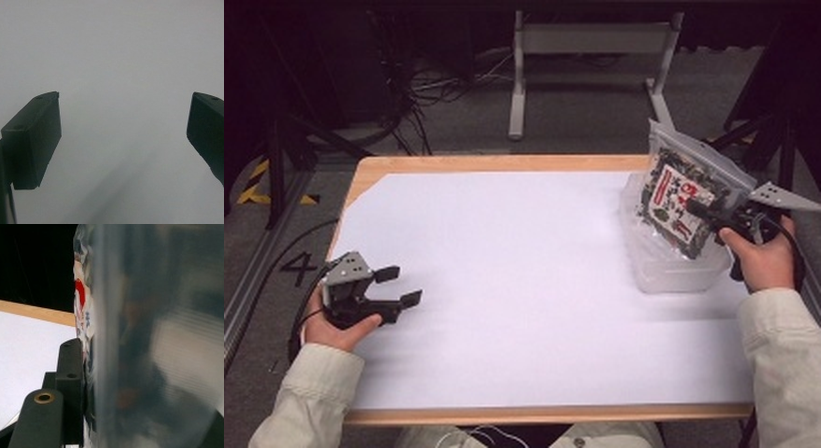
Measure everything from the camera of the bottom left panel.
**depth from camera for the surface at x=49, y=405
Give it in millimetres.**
68

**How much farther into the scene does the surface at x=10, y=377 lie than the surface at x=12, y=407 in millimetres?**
45

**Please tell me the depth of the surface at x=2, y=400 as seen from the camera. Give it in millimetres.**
271

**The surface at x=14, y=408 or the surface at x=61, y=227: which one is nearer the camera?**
surface at x=14, y=408

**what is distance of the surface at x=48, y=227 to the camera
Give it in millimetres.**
1434

